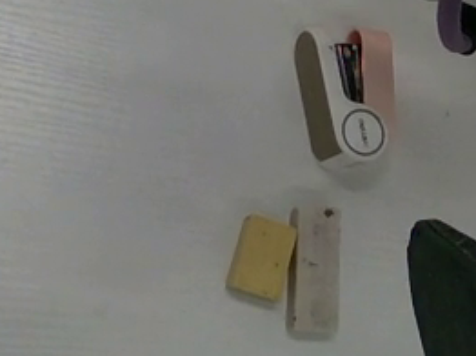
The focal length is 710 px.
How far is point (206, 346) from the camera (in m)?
0.294
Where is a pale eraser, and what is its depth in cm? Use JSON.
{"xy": [315, 271], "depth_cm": 30.3}
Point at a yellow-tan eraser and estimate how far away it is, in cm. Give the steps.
Pixel: (260, 257)
Edges: (252, 297), (274, 220)
Span in the image = √((274 - 252)² + (297 - 220)²) = 80 px
Actual span ≈ 3.3 cm
Depth = focal length × actual span / span in the image = 710 × 3.3 / 80 = 29.3 cm
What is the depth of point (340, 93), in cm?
30.7
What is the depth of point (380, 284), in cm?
32.2
